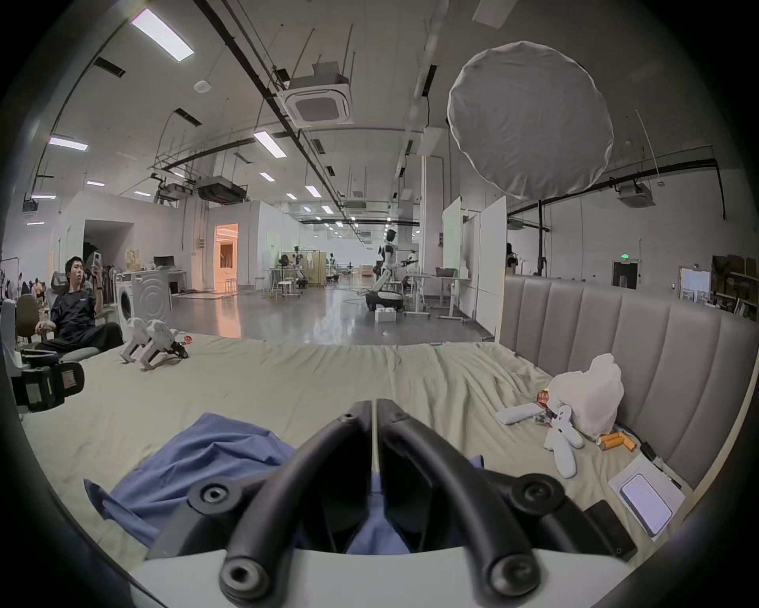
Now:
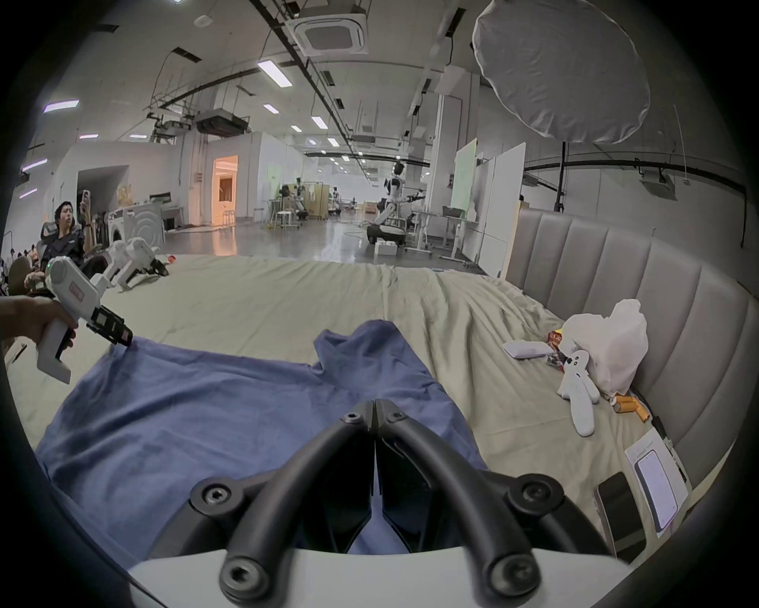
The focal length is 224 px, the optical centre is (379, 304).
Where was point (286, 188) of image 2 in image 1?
[285, 257]
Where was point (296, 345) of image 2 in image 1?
hidden
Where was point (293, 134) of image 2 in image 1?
[289, 202]
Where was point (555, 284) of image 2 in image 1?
[542, 342]
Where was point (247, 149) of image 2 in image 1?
[246, 217]
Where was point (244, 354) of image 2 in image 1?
[282, 444]
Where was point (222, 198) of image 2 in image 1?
[223, 265]
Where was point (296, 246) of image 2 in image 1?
[297, 315]
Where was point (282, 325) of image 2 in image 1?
[309, 416]
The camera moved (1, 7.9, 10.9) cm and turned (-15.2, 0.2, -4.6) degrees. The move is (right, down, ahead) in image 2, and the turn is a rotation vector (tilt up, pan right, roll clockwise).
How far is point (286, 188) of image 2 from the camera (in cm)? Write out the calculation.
Same point in image 1: (285, 257)
Lens distortion: too large to triangulate
Depth ~ 505.3 cm
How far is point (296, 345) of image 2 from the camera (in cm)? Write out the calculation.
Same point in image 1: hidden, so can't triangulate
Depth ~ 37.7 cm
